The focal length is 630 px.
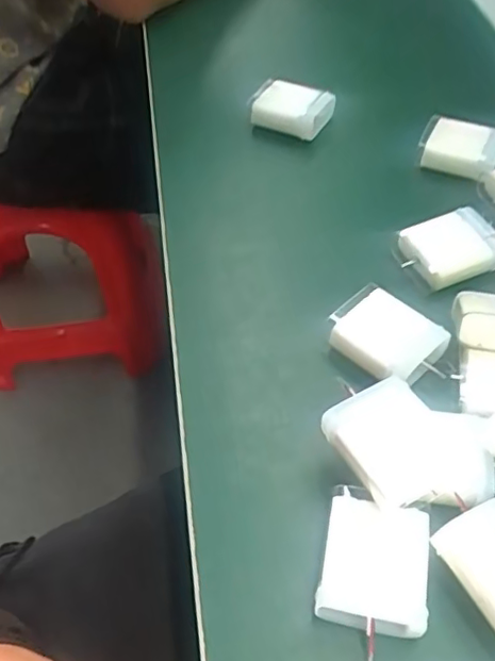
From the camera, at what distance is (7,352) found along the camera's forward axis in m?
1.137

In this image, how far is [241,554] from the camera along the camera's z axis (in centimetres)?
26.6

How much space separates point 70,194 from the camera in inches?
34.68

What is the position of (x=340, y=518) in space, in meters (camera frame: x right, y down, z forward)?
(0.038, 0.077, 0.255)

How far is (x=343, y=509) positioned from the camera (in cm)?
25.8

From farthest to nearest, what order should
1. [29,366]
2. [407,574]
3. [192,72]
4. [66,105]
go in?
[29,366]
[66,105]
[192,72]
[407,574]

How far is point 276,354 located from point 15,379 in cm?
96.6

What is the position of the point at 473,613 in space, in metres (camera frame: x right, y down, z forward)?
(0.086, 0.108, 0.237)

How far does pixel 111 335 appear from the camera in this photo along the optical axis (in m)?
1.202

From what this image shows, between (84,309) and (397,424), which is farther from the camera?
(84,309)

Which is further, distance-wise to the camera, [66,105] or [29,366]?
[29,366]

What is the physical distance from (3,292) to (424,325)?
1242mm

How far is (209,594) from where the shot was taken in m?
0.256

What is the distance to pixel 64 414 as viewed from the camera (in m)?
1.193

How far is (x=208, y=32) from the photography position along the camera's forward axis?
0.516 metres

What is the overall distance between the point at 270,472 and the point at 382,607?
0.078 m

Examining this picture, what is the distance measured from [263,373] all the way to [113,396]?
0.888m

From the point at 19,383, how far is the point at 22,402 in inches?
1.59

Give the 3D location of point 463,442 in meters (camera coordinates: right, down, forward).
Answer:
(0.093, 0.048, 0.270)

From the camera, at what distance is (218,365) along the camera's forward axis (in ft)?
1.057

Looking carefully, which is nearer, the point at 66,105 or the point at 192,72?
the point at 192,72

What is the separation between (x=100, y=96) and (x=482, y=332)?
1.943 ft

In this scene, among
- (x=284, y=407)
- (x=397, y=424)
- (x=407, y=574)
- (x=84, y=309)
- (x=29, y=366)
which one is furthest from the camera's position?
(x=84, y=309)
